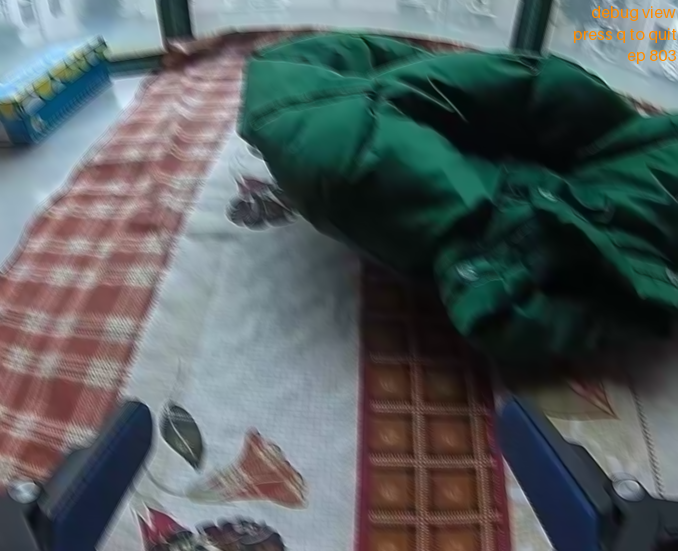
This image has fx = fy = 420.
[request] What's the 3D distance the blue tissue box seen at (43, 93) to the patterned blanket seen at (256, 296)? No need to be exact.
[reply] About 0.56 metres
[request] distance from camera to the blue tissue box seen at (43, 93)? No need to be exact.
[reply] About 0.52 metres
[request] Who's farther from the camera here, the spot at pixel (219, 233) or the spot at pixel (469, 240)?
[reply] The spot at pixel (219, 233)
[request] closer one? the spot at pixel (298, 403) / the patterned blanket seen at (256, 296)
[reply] The spot at pixel (298, 403)
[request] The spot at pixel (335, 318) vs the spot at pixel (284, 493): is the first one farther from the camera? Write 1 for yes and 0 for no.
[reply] 1
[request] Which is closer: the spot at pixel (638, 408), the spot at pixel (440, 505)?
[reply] The spot at pixel (440, 505)
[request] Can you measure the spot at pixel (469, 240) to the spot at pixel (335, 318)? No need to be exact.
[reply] About 0.11 metres
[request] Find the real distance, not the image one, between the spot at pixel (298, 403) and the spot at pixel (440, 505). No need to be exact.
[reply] About 0.11 metres
